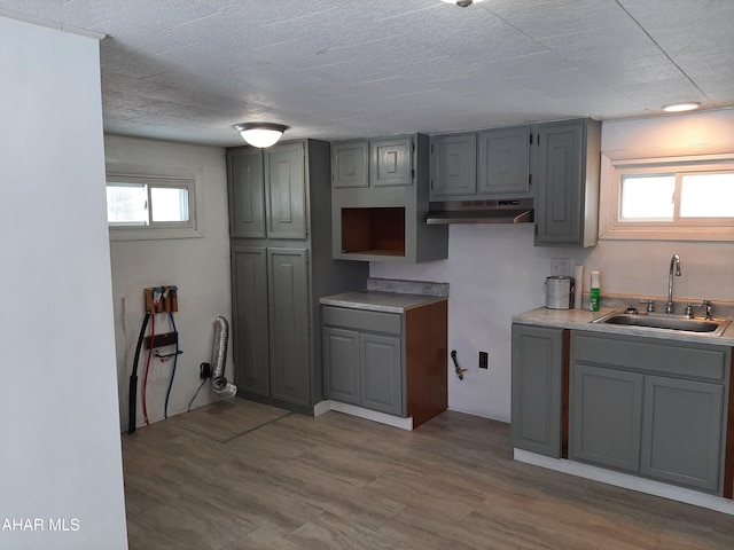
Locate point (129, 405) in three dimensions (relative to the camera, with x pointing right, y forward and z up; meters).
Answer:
(-1.73, 4.11, -0.95)

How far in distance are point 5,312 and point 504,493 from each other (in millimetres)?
2621

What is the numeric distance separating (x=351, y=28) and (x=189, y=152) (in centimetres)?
300

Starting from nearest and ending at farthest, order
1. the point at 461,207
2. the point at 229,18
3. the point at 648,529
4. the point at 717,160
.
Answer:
1. the point at 229,18
2. the point at 648,529
3. the point at 717,160
4. the point at 461,207

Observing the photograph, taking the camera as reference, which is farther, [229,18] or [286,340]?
[286,340]

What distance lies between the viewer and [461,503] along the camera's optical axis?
3.06 m

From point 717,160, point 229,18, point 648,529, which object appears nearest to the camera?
point 229,18

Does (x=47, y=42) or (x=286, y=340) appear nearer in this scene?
(x=47, y=42)

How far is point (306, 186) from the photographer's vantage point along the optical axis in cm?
426

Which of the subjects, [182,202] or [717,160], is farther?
[182,202]

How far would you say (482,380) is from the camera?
14.2 feet

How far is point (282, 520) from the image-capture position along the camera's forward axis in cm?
293

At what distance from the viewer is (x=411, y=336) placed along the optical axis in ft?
13.3

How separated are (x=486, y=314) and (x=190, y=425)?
2.39 metres

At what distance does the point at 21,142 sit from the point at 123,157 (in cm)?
250

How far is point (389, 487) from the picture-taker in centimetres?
326

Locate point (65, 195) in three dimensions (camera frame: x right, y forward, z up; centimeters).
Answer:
(-95, 177, 25)

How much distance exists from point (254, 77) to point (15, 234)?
115 cm

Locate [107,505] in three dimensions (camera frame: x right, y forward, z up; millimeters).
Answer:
(-892, 1937, -793)

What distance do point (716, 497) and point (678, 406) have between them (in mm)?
513

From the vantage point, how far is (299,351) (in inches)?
175

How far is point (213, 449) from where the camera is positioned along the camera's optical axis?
3822 millimetres

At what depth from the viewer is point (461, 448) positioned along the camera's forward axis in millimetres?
3775
